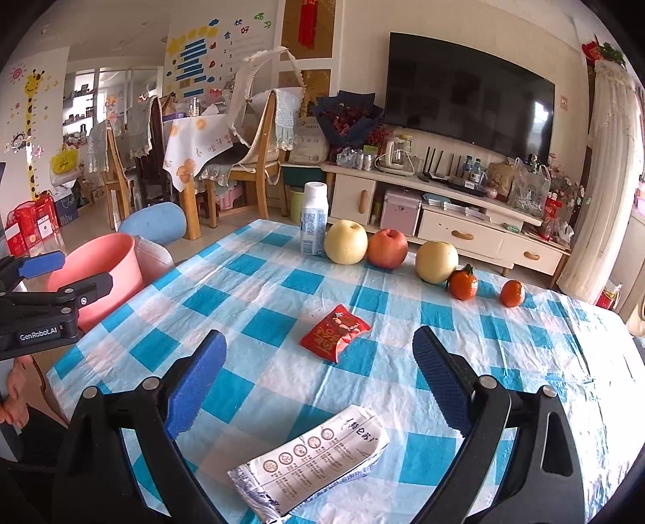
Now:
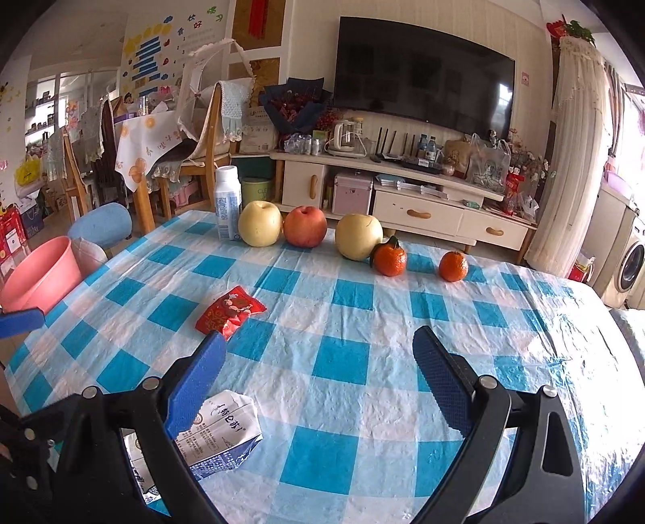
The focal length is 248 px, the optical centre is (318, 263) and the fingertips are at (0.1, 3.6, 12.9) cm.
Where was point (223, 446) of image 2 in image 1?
[361, 457]
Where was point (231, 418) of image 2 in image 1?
[362, 430]
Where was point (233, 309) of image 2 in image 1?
[343, 328]
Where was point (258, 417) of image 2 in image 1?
[383, 428]
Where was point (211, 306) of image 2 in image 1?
[319, 324]
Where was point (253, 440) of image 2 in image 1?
[384, 448]
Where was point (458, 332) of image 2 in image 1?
[519, 352]
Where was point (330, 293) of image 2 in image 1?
[418, 314]
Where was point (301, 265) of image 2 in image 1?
[387, 286]
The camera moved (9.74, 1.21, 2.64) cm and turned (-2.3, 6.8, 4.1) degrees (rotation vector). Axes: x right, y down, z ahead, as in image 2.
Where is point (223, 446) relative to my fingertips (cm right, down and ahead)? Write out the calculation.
Match in image 1: (361, 457)
Lens distortion: too large to triangulate
Depth by eye ~ 13.6 cm
Right of the camera ~ -7.1 cm
Down from the camera ~ 13.6 cm
Offset = (right, down, depth) - fingertips = (-7.1, 13.6, 13.6) - (0.1, 3.6, 12.9) = (-7.2, 10.0, 0.7) cm
Between the fingers? no
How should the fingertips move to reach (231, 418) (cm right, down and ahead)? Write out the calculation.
Match in image 1: (362, 430)
Lens distortion: too large to triangulate
Depth by eye ~ 16.2 cm
Right of the camera ~ -7.0 cm
Down from the camera ~ 12.5 cm
Offset = (right, down, depth) - fingertips = (-7.0, 12.5, 16.2) - (0.1, 3.6, 12.9) = (-7.1, 8.9, 3.3) cm
Between the fingers? no
